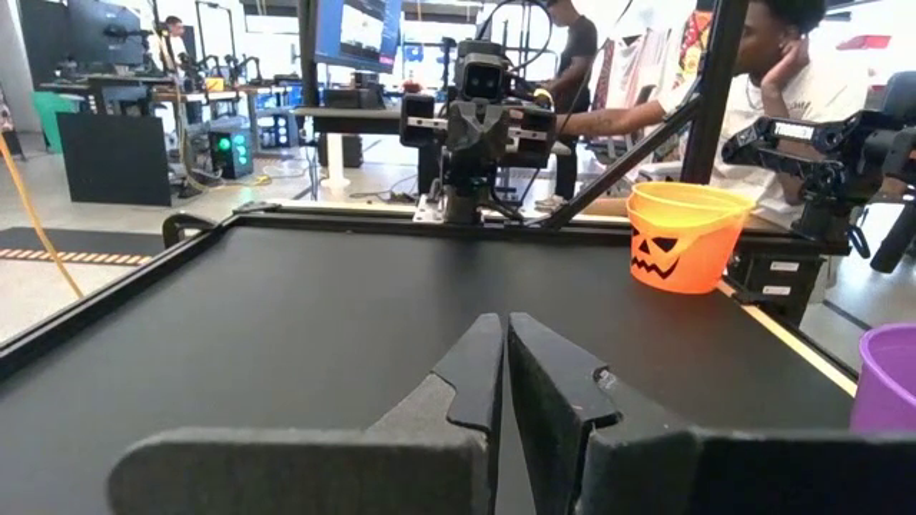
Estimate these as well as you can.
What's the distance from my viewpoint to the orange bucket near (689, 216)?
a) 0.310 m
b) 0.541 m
b) 0.541 m
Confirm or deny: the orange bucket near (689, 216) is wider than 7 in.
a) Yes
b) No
b) No
